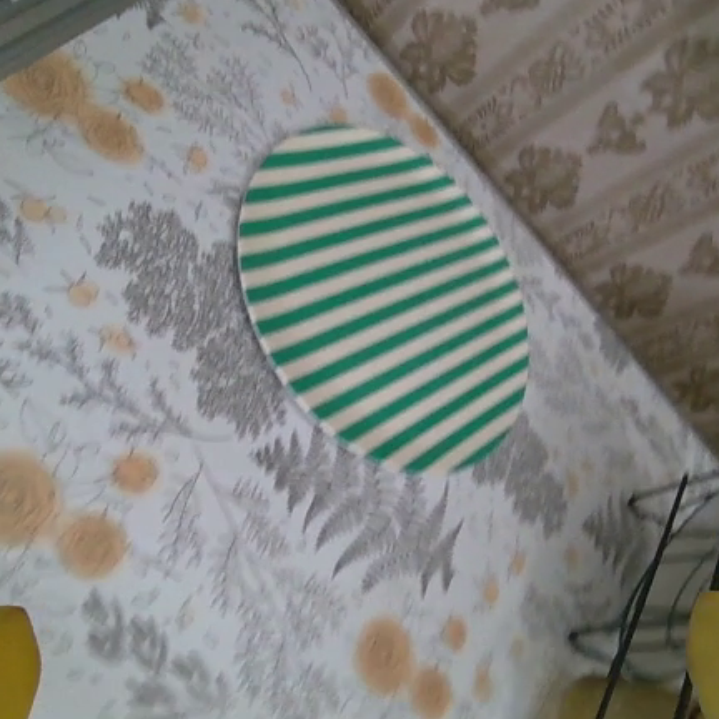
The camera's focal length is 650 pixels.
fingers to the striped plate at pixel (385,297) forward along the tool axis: 360mm
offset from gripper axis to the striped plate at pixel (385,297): right 24mm, down 63mm
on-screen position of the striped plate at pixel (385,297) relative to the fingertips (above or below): above
